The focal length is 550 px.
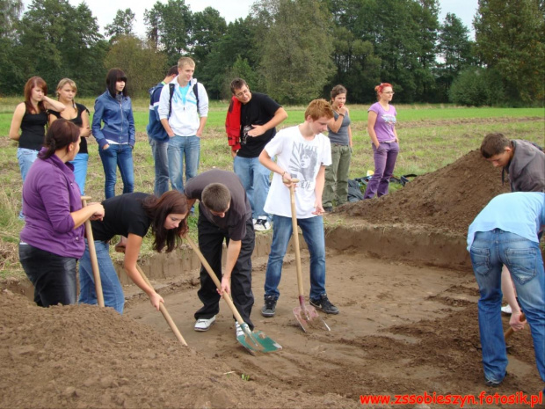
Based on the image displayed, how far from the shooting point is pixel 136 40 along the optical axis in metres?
52.5

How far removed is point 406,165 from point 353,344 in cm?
907

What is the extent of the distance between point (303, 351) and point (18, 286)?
301 centimetres

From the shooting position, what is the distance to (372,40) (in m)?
68.5

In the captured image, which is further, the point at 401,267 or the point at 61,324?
the point at 401,267

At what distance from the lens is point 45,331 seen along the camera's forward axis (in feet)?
11.7

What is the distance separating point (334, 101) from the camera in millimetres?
8562

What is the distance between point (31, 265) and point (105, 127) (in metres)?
3.74

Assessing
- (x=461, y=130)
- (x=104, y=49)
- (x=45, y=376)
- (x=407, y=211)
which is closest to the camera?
(x=45, y=376)

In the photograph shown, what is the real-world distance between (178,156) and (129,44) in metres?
45.4

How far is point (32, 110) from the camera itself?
6.64 m

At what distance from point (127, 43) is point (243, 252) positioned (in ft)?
158

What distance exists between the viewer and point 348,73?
208 feet

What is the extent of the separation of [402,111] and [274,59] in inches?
688

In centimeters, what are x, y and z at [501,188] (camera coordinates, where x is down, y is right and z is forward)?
(-23, 339, 817)

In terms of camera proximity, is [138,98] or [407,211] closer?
[407,211]

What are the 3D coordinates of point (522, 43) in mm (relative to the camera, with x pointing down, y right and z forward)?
(-16239, 25245, 55688)

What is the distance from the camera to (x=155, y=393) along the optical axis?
9.57 ft

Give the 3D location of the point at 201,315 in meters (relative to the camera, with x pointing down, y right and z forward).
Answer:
(1.06, -0.68, 5.29)

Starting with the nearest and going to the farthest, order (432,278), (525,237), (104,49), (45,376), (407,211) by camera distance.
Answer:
(45,376) < (525,237) < (432,278) < (407,211) < (104,49)

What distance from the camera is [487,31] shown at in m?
58.0

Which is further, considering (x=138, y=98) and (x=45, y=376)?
(x=138, y=98)

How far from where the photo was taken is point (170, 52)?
62.7 metres
